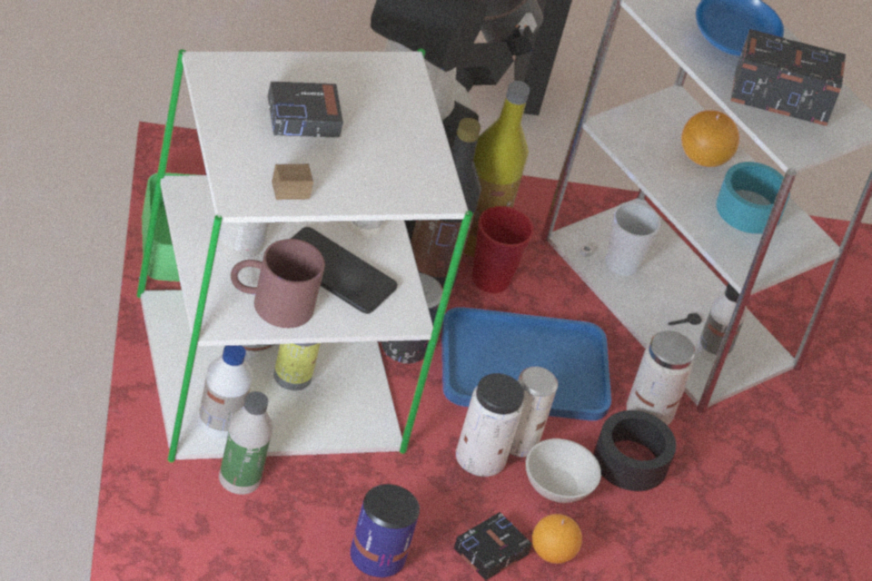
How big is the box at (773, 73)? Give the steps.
Actual size ≈ 13.7 cm
Endpoints: (737, 64), (839, 91)
Size in pixels = sqrt((839 - 737)^2 + (91 - 64)^2) = 106 px
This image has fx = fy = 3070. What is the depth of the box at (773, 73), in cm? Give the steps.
Depth = focal length * actual size / size in pixels = 3070 * 13.7 / 106 = 396.8 cm
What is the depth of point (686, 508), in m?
4.167
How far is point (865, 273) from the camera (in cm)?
455.4
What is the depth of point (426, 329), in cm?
398.0
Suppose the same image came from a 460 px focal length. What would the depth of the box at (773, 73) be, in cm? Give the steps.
Depth = focal length * actual size / size in pixels = 460 * 13.7 / 106 = 59.5 cm
